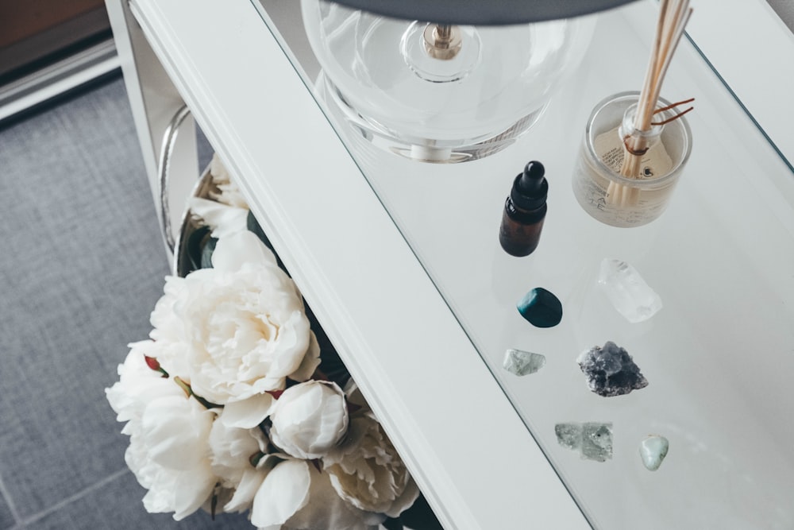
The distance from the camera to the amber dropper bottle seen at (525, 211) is 76.9 cm.
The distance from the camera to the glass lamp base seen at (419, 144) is 80.0 cm.
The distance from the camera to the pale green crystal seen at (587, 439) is 75.1 cm.
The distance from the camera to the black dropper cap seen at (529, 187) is 75.1 cm.
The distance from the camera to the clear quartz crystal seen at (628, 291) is 79.3 cm.
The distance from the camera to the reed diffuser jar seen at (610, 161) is 76.7 cm.
